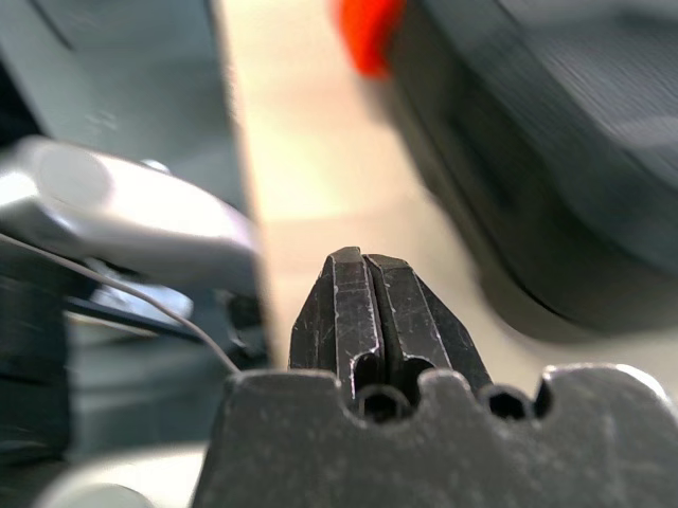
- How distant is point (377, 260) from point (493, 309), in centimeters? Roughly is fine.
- approx. 6 cm
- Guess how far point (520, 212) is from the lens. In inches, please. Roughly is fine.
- approx. 4 in
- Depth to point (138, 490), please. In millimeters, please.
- approx. 230 mm
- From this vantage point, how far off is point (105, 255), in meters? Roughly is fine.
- approx. 0.31 m
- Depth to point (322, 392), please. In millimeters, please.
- approx. 51 mm
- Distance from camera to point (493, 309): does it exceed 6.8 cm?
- yes
